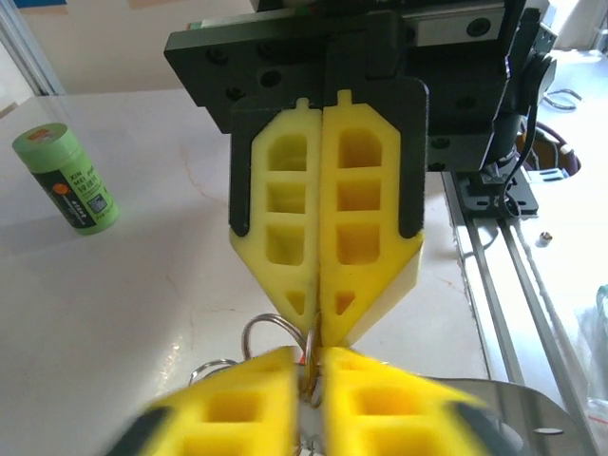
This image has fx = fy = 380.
- Any idea how wide the green cylinder is?
- Approximately 0.050 meters
- What's the z-distance of the green cylinder from the camera?
- Approximately 0.331 meters
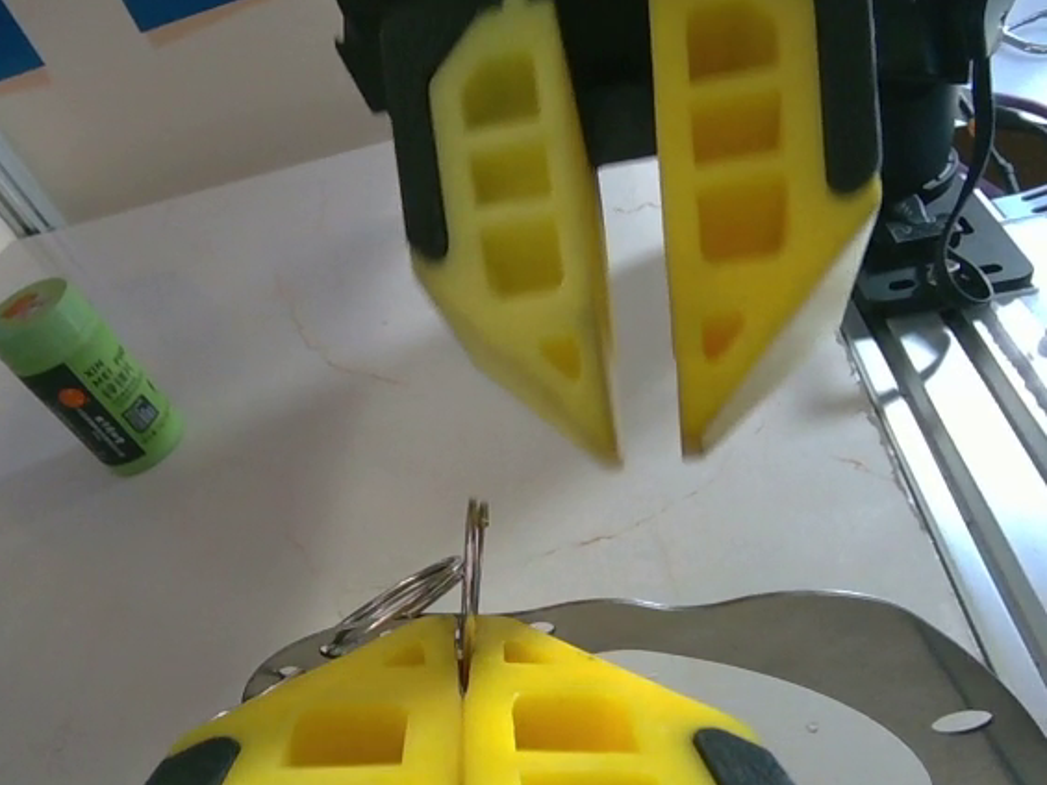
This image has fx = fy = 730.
- What's the z-distance of the green cylinder from the camera?
- Approximately 0.352 meters
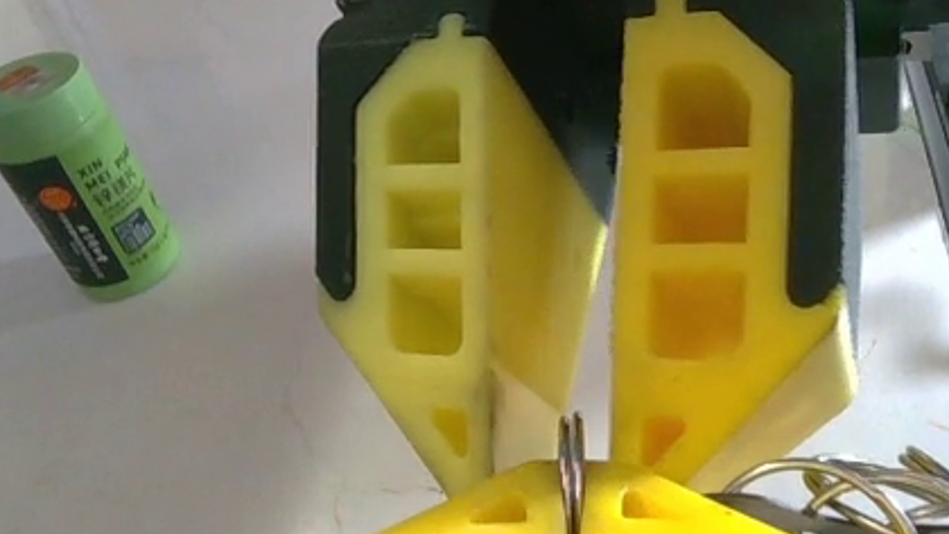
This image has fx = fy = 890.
- What's the z-distance of the green cylinder from the camera?
- Approximately 0.355 meters
